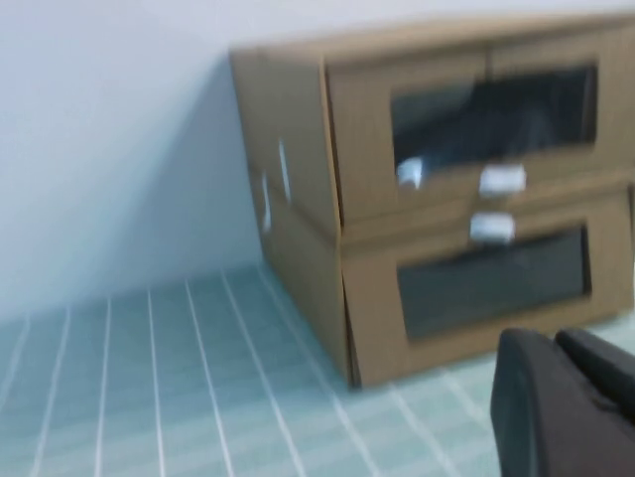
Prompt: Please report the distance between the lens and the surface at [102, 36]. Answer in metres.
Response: around 0.619 m

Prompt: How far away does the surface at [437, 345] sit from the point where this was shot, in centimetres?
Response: around 50.0 cm

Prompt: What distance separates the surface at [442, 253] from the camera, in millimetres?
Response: around 473 mm

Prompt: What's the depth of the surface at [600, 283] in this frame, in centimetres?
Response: around 53.2 cm

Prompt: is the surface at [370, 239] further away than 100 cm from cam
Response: no

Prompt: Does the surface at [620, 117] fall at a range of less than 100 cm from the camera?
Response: yes

